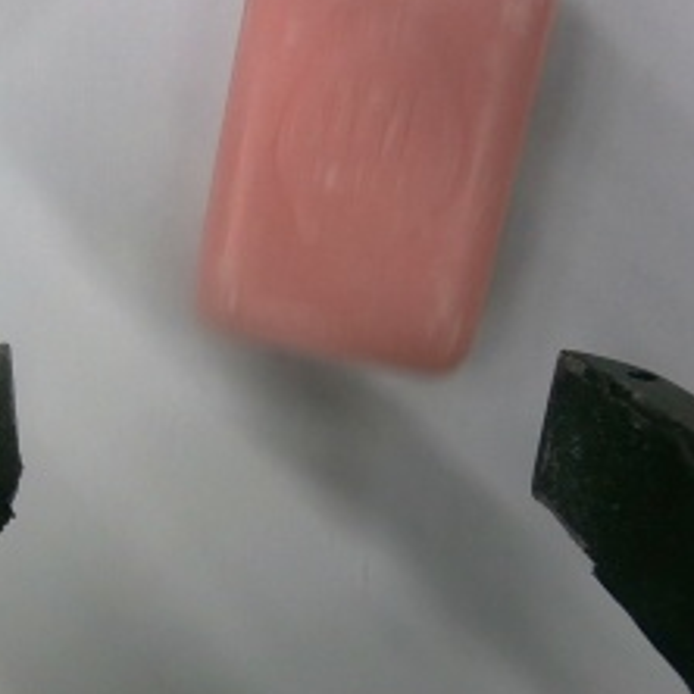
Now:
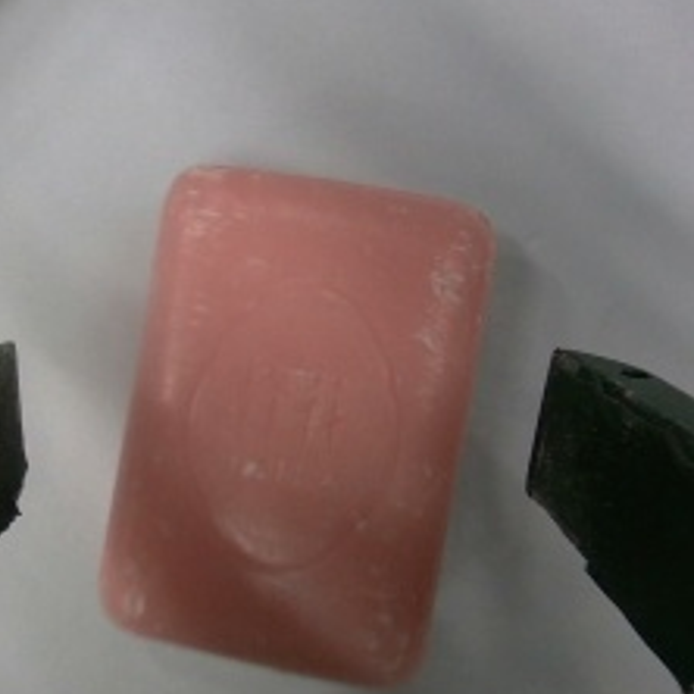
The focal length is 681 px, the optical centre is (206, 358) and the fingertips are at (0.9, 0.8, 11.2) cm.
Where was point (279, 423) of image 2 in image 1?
[359, 136]
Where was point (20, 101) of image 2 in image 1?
out of view
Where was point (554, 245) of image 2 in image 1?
[619, 0]
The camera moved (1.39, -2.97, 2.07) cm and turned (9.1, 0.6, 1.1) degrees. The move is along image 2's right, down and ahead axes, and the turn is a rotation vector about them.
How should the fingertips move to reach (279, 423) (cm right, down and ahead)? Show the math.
Match in image 1: (359, 136)
Lens distortion: small
With the camera's turn undone = (359, 136) rotated by (-9.1, -0.6, -1.1) degrees = (343, 248)
Shift in y = 248 - 423 = -175 px
Pixels from centre = 248 - 358 = -110 px
Depth = (focal length * move down - pixels from centre * move ahead) / shift = (681 * (-2.97) - (-110) * 2.07) / (-175) = (-2022.57 - (-227.7)) / (-175) = -1794.87 / (-175) = 10.3 cm
Right of the camera = (x - centre x) * depth / focal length = (279 - 206) * 10.3 / 681 = 1.1 cm
Down from the camera = (y - centre y) * depth / focal length = (423 - 358) * 10.3 / 681 = 1.0 cm
From the fingertips = (right, down, depth) - fingertips = (1.1, 1.0, 10.3) - (0.9, 0.8, 11.2) = (0.2, 0.2, -0.9) cm
Is that point where the fingertips would close? yes
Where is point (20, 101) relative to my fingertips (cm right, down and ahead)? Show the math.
Match in image 1: out of view, so can't triangulate
Depth by eye: about 13.7 cm
Right of the camera = (x - centre x) * depth / focal length = (20 - 206) * 13.7 / 681 = -3.7 cm
Down from the camera = (y - centre y) * depth / focal length = (101 - 358) * 13.7 / 681 = -5.2 cm
From the fingertips = (right, down, depth) - fingertips = (-3.7, -5.2, 13.7) - (0.9, 0.8, 11.2) = (-4.6, -6.0, 2.5) cm
Is that point where the fingertips would close? no
